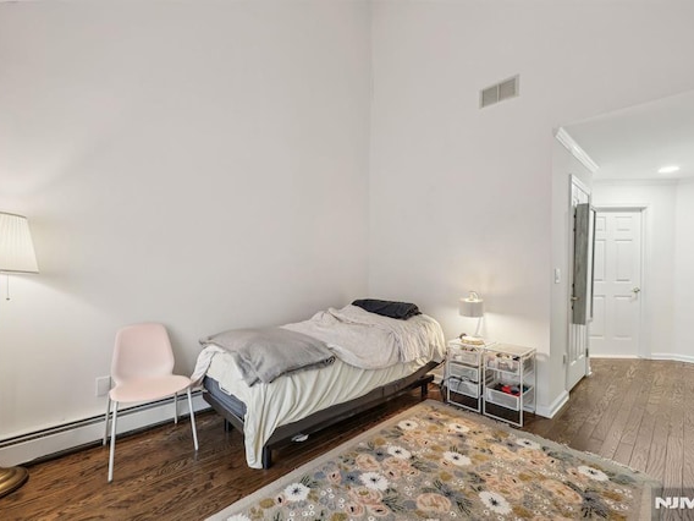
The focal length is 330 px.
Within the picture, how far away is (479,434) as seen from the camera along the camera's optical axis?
2.46 meters

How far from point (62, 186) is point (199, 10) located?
1.83m

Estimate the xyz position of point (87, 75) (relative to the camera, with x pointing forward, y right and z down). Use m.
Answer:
(2.24, -1.79, -1.27)

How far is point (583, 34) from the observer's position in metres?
2.63

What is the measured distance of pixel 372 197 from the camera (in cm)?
435

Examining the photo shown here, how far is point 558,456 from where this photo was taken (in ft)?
7.19

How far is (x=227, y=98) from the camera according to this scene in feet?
9.68

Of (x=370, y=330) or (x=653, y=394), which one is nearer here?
(x=370, y=330)

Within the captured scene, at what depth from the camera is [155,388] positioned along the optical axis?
2131 mm

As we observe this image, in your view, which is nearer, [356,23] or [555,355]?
[555,355]

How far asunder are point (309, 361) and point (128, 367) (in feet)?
4.31

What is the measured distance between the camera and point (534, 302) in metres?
2.92

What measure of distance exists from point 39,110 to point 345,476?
2.98 meters

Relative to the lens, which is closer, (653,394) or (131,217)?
(131,217)

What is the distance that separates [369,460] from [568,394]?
2.30m

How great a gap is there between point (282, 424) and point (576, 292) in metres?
2.95

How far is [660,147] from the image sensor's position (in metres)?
3.22

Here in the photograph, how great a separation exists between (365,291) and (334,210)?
1146mm

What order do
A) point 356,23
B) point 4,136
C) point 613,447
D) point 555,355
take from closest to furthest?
point 4,136 → point 613,447 → point 555,355 → point 356,23

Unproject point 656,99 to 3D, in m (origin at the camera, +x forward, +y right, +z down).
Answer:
(2.34, 2.12, -1.10)

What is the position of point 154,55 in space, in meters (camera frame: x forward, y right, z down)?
(2.52, -1.49, -1.58)

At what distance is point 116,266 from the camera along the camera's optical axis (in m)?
2.38

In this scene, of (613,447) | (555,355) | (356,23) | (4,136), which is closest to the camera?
(4,136)
